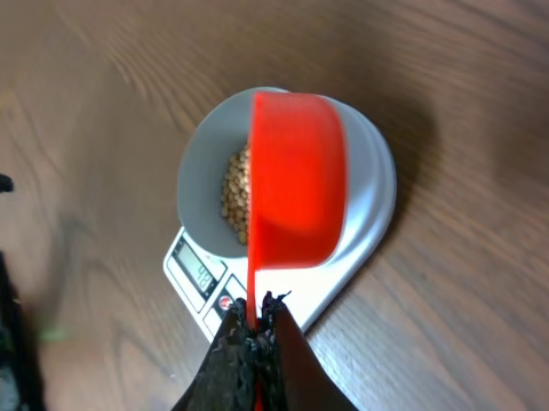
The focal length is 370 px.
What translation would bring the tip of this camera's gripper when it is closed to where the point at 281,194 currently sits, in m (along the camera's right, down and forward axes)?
(0.009, -0.037, 0.010)

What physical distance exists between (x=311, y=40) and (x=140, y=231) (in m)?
0.272

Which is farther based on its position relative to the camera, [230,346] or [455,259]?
[455,259]

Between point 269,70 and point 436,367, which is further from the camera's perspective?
point 269,70

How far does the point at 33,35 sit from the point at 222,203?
0.760 m

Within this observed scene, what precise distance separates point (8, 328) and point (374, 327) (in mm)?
515

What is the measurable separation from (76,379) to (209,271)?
25.4cm

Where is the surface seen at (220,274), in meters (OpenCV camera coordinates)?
(-0.047, 0.059, 0.316)

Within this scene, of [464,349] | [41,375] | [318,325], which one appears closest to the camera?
[464,349]

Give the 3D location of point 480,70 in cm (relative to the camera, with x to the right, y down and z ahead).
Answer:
(14.0, -9.2, 26.1)

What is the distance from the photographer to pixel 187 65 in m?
0.438

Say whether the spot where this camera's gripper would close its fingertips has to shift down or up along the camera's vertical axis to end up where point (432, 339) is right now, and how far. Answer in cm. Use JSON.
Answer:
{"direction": "down", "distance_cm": 5.0}

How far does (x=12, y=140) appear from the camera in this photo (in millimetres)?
697

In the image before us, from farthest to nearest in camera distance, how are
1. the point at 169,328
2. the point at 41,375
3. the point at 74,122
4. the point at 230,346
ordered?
the point at 74,122 > the point at 41,375 > the point at 169,328 > the point at 230,346

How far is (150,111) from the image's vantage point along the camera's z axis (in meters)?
0.457

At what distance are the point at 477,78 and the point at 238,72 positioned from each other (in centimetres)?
22.3

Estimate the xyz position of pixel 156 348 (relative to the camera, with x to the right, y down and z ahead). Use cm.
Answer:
(-11.9, 14.4, 36.4)

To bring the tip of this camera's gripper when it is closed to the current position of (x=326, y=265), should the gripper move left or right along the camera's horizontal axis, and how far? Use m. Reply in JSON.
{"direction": "right", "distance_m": 0.043}

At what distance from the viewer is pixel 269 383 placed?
0.066 metres

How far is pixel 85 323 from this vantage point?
17.18 inches

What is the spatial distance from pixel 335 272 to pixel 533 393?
0.123 meters

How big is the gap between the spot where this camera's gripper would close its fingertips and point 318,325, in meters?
0.199

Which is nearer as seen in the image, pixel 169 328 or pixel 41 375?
pixel 169 328

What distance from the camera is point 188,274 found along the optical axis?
34.0 cm

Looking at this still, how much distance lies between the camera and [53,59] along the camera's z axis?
67.3 centimetres

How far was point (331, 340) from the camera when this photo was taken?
0.274 m

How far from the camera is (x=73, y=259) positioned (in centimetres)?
48.1
